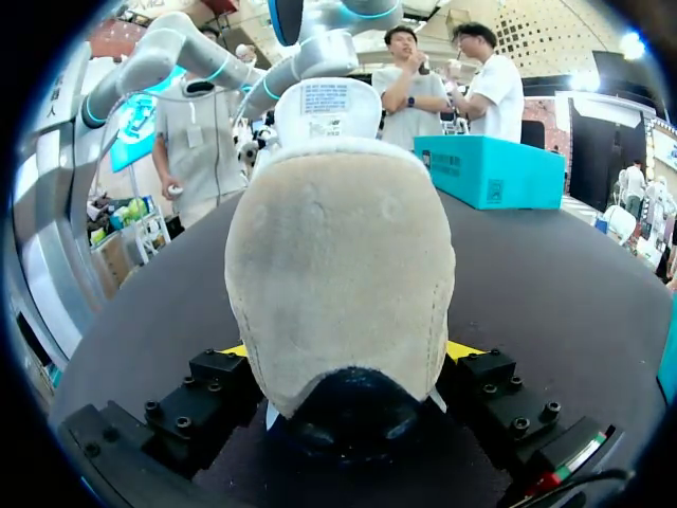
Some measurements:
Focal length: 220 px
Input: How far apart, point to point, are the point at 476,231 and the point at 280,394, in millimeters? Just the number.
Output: 311
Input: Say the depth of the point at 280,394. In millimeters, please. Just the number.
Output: 59
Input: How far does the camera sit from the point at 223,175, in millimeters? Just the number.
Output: 875
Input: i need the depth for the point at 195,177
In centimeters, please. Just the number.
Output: 76.1
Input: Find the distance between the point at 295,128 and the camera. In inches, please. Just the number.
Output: 5.1
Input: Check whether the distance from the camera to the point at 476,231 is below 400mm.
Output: yep
